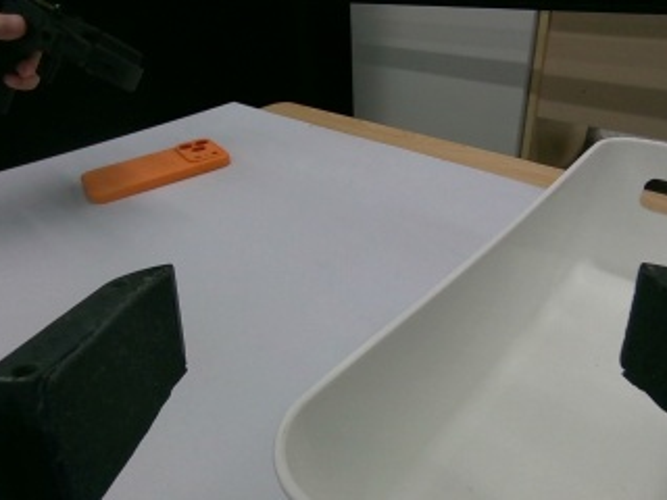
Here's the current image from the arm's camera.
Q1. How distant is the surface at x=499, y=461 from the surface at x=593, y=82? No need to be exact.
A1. 1382 mm.

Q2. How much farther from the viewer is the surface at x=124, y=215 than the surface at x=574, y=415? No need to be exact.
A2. 227 mm.

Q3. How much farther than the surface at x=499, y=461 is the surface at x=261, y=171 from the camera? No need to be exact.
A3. 300 mm.

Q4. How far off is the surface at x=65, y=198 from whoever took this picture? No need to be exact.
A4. 485 mm.

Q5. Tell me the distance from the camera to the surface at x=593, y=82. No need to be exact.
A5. 1257 mm.

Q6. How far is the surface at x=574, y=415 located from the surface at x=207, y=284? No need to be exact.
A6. 250 mm.

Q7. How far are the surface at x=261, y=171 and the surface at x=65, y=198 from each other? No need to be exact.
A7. 203 mm.

